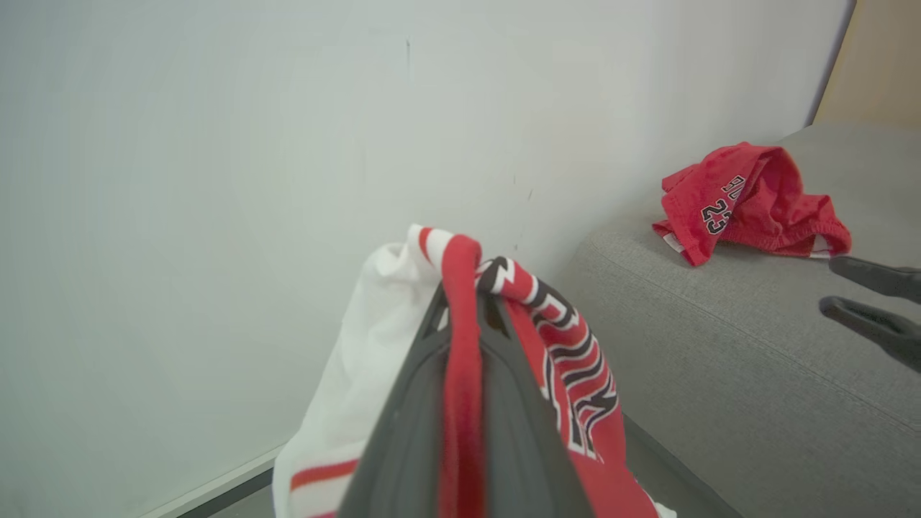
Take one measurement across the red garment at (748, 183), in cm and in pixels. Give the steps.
Real size ≈ 12.3 cm
Opposite edges: (746, 142), (752, 246)
Size in the image = sqrt((752 - 746)^2 + (246 - 142)^2) = 104 px
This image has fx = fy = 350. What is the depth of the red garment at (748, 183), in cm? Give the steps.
Depth = focal length * real size / size in the image = 350 * 12.3 / 104 = 41.4 cm
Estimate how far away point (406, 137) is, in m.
0.451
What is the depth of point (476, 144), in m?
0.511
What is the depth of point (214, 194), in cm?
36.5
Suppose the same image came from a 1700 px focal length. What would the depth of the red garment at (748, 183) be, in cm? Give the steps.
Depth = focal length * real size / size in the image = 1700 * 12.3 / 104 = 201.1 cm
